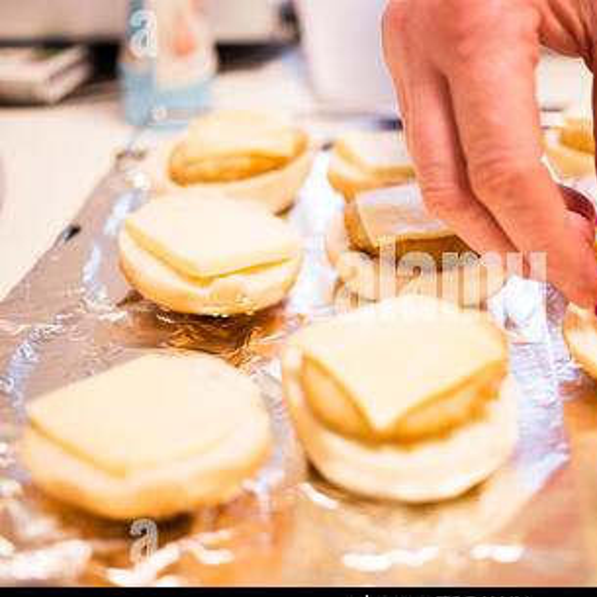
### How far do you reckon the bottom bun half at (410, 459) is from the slice of cheese at (147, 412)? Measure in cm.
10.9

### Next: overall length of the round bread roll at (167, 476). Measure in cm.
9.2

### What's the depth of the bottom bun half at (410, 459) in this frame? Measure in cm.
52.0

